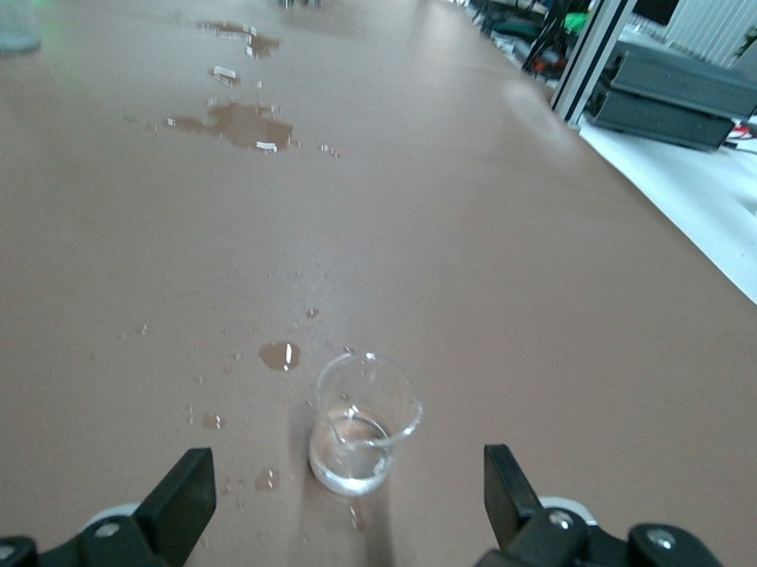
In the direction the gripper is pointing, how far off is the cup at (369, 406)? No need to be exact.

4 inches

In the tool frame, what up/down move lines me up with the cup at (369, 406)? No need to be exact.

down by 1 inch

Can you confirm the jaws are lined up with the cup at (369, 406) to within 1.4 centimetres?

no

